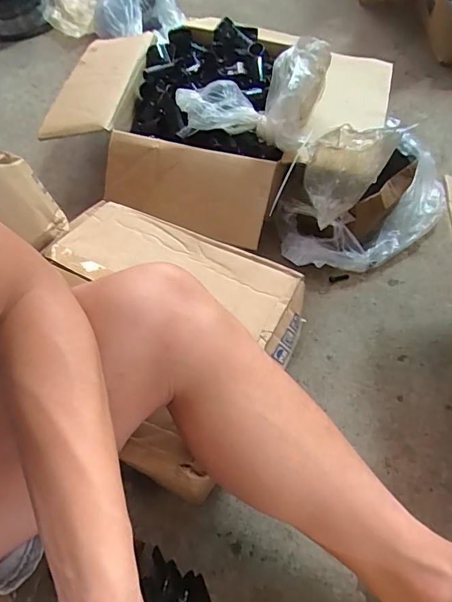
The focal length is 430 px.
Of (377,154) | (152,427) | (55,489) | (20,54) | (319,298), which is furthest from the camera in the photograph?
(20,54)

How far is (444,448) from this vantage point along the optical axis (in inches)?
21.46

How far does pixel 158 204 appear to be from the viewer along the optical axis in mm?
694

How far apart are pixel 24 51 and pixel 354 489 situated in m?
1.359

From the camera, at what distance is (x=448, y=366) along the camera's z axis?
0.599 m

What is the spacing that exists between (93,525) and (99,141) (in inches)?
31.23

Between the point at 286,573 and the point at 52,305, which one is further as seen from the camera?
the point at 286,573

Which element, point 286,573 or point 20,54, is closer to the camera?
point 286,573

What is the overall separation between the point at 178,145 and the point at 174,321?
1.286ft

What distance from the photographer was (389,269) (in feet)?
2.235

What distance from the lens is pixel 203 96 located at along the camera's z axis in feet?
2.254

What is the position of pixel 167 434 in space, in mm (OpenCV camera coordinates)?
(-61, 138, 444)

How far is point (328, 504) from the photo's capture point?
1.249 ft

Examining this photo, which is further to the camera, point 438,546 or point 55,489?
point 438,546

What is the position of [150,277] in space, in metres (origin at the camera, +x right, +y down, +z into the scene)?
(-0.066, -0.021, 0.379)

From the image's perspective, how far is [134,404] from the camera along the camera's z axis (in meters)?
0.376

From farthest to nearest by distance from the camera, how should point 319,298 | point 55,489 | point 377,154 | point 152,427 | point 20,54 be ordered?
point 20,54 → point 319,298 → point 377,154 → point 152,427 → point 55,489

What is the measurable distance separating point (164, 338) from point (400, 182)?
1.635 feet

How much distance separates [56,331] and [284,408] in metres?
0.208

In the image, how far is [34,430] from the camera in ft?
0.954

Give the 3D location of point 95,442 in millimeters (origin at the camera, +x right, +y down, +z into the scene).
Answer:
(-87, 94, 285)

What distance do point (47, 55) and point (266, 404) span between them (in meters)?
1.195

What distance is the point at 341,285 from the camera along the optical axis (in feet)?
2.212
